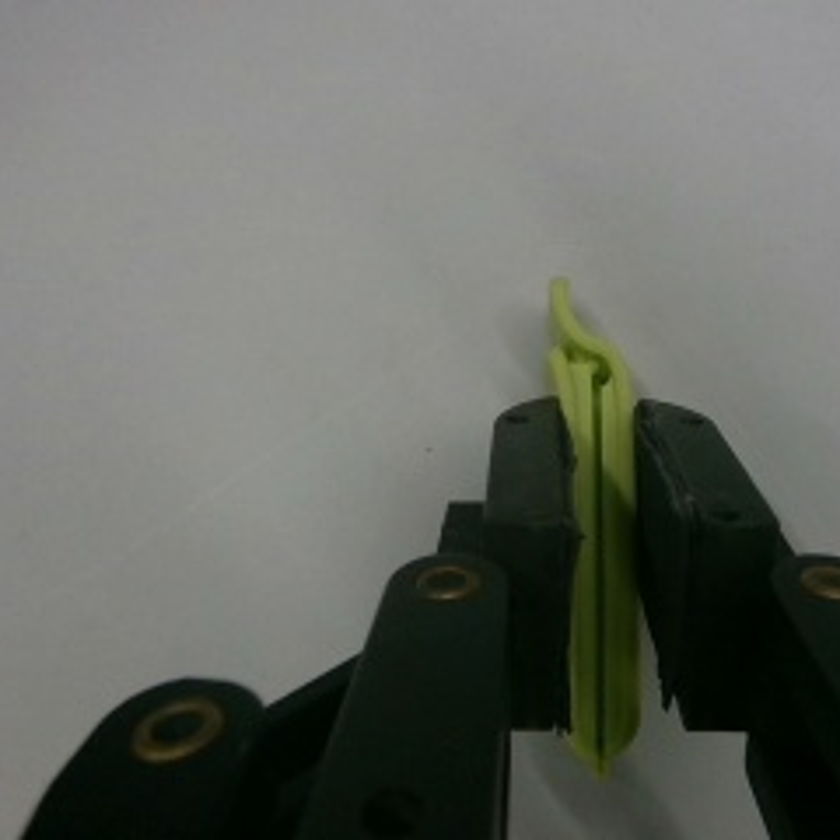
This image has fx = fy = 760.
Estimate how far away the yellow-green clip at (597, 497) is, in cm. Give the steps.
Physical size: about 5.4 cm
Endpoints: (588, 332), (612, 758)
Apparent size = sqrt((612 - 588)^2 + (758 - 332)^2) = 427 px
Distance = focal length * physical size / apparent size = 760 * 5.4 / 427 = 9.6 cm
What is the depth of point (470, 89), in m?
0.135
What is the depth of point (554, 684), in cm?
7.6
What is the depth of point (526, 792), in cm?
9.5
